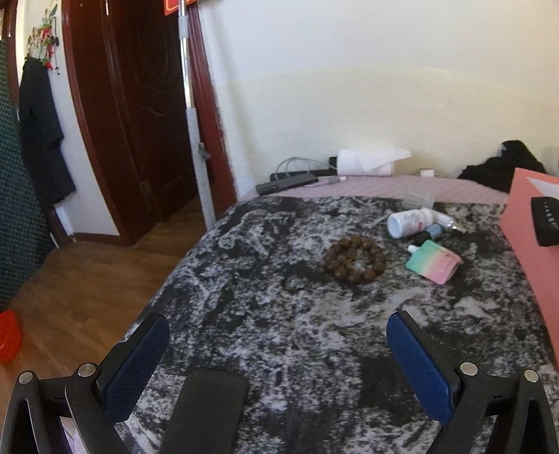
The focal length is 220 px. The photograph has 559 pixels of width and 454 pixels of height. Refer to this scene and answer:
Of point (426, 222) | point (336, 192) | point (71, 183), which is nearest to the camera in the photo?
point (426, 222)

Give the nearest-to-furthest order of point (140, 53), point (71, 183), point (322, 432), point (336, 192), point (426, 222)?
point (322, 432)
point (426, 222)
point (336, 192)
point (140, 53)
point (71, 183)

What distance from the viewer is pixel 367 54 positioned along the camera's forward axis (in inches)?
19.22

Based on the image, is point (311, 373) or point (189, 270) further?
point (189, 270)

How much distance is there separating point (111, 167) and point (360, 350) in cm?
150.9

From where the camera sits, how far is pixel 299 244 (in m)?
0.42

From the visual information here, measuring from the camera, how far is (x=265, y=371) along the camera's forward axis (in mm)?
238

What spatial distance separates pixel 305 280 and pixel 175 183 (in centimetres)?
149.7

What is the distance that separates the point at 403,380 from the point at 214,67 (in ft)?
2.84

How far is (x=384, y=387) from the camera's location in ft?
0.64

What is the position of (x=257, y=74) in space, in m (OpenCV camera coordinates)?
(-0.057, -0.476, 0.604)

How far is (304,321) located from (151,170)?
148.2cm

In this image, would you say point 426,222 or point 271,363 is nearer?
point 271,363

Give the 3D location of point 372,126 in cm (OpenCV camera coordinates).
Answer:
(26.8, -30.6, 59.9)

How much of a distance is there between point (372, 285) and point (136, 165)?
58.80 inches

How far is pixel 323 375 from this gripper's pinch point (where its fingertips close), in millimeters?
154

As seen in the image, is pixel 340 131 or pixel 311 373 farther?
pixel 340 131

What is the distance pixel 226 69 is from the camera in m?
0.61

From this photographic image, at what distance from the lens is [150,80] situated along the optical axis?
1.18m

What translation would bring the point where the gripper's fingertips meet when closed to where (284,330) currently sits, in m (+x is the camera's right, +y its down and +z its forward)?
(0.009, 0.081, 0.151)

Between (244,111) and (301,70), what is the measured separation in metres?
0.22

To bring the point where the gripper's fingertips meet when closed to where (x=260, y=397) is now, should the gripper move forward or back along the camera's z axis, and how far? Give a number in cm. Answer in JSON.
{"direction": "forward", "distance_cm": 8.2}

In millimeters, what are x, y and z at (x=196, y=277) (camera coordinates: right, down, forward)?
(-135, 70, 388)

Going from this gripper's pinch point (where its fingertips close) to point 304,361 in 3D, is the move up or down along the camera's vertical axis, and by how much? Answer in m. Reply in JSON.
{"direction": "down", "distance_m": 0.104}

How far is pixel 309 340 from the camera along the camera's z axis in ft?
0.87

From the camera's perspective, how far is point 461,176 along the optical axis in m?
0.54

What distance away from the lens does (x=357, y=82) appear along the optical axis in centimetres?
54.5
